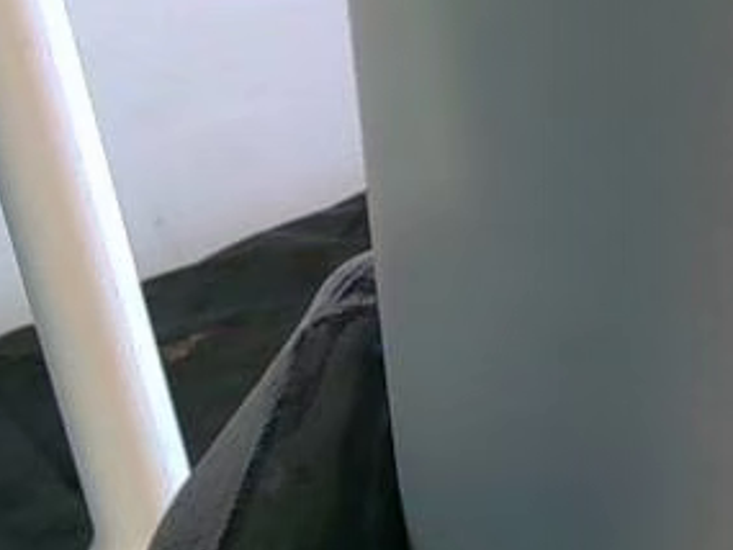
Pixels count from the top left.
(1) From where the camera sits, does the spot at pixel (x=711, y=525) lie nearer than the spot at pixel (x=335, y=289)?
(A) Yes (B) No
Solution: (A)
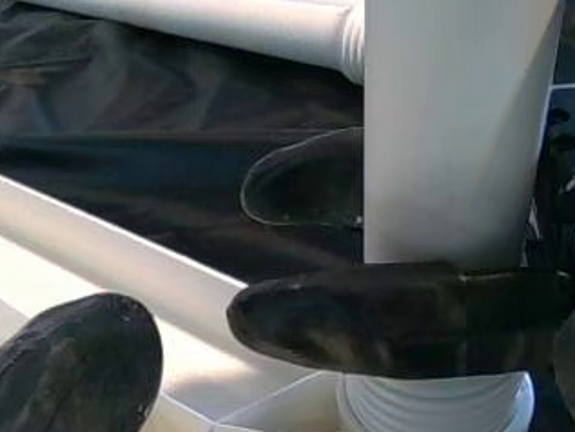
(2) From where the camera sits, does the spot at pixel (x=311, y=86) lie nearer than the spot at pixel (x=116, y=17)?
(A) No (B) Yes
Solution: (B)
